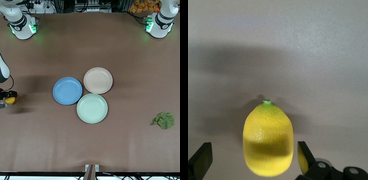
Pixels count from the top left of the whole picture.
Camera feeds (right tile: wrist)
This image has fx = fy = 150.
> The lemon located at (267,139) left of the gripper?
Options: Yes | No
No
